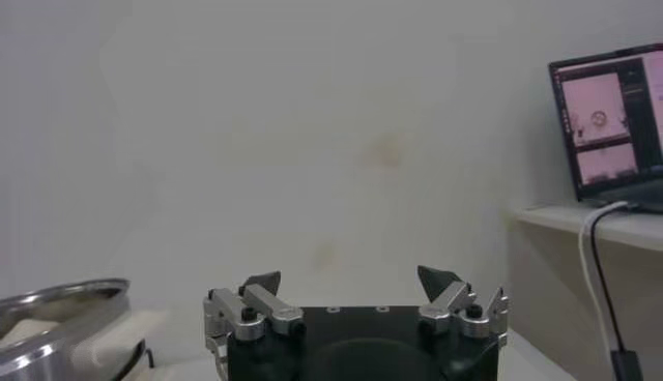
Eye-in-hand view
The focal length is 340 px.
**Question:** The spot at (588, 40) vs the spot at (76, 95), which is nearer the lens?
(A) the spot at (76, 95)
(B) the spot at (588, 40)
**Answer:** (A) the spot at (76, 95)

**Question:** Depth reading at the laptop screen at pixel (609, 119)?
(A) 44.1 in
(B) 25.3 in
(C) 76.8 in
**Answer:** (B) 25.3 in

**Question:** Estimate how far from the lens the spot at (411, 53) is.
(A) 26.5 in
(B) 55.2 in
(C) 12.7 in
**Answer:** (A) 26.5 in

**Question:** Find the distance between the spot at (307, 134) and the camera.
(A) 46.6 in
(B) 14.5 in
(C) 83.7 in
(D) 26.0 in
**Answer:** (D) 26.0 in

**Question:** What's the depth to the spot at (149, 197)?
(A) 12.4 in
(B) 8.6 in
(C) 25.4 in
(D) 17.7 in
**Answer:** (C) 25.4 in

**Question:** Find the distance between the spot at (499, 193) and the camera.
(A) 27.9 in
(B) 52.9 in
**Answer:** (A) 27.9 in

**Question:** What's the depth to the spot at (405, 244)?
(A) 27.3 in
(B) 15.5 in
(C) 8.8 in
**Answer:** (A) 27.3 in

